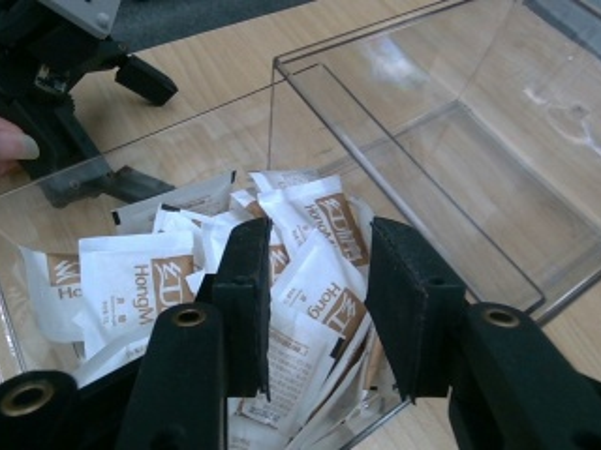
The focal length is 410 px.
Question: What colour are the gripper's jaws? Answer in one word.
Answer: Black

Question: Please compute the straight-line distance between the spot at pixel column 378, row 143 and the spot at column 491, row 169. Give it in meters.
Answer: 0.180 m

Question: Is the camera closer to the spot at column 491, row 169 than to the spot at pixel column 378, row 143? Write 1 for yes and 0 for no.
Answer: 0

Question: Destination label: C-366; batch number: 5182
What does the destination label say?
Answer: The destination label says C-366.

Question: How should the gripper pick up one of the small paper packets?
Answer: Pinch one packet gently by its edge and lift it slowly so that it doesn't tear.

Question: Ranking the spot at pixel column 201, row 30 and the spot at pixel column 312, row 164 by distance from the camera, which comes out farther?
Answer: the spot at pixel column 201, row 30

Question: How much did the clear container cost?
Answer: The photo can't show what the clear container cost.

